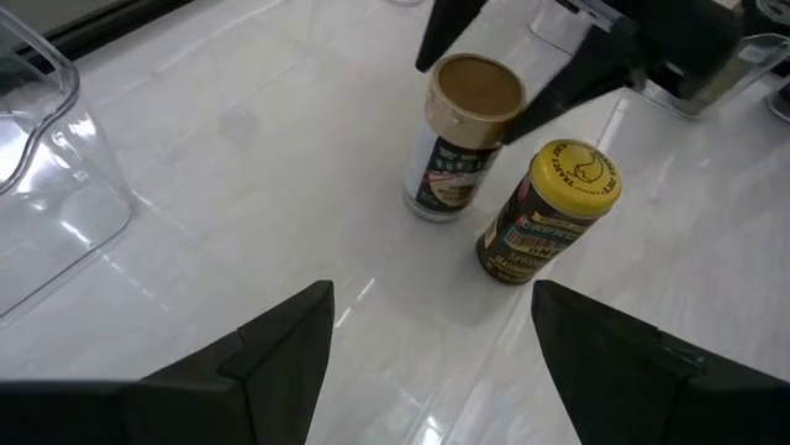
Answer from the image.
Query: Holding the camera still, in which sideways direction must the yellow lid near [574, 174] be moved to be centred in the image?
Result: Left
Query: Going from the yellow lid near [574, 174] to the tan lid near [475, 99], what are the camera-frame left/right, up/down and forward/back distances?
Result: Left by 4.9 cm, up by 4.7 cm, forward by 2.1 cm
